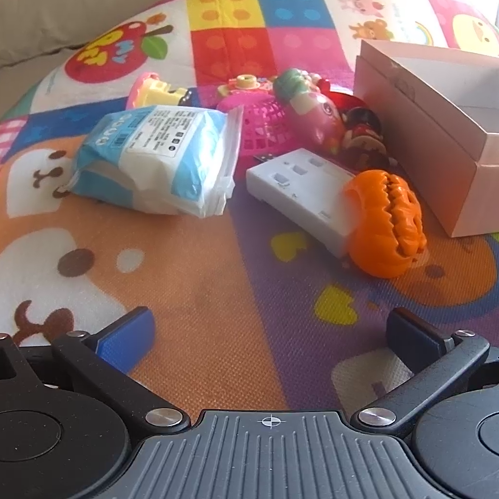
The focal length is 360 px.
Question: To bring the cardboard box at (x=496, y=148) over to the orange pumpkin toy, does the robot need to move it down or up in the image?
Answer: down

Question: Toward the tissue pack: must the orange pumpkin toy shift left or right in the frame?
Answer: left

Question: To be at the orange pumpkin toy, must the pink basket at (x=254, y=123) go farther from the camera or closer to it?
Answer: closer

